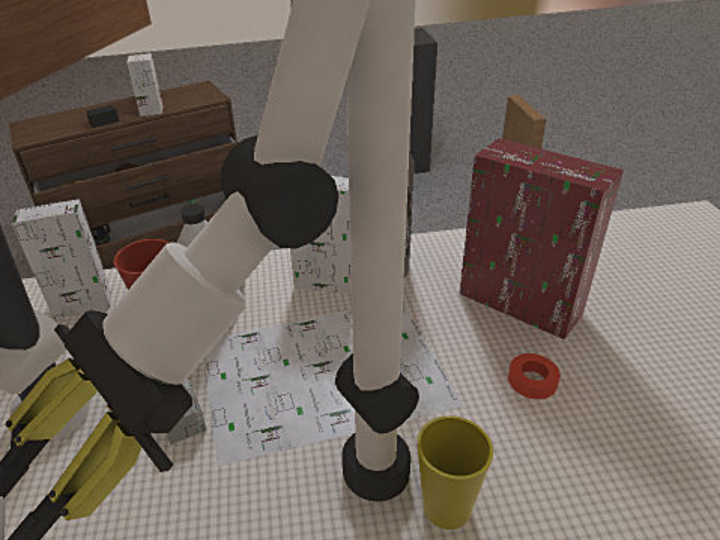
Where along the depth axis is the box at (535, 232), counting from the camera? Use millimeters. Format: JSON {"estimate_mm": 743}
The cup at (451, 456) is how far from the box at (535, 232)? Use millimeters. Format: JSON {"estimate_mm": 304}
Camera-to-point (101, 358) range? Use millimeters. Format: JSON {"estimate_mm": 357}
From where the camera sits, does point (89, 292) lie nearer than the cup at (451, 456)? Format: JSON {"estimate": false}
Range to point (421, 65)? Use millimeters. Format: JSON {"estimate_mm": 2563}
Which is the far one, point (453, 185) or point (522, 289)? Format: JSON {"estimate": "point (453, 185)"}
What's the spatial distance between point (421, 65) and point (478, 167)? Use millimeters. Format: JSON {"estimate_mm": 1978}
Point (522, 289) is how far from point (89, 292)? Use millimeters. Format: JSON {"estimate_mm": 622}
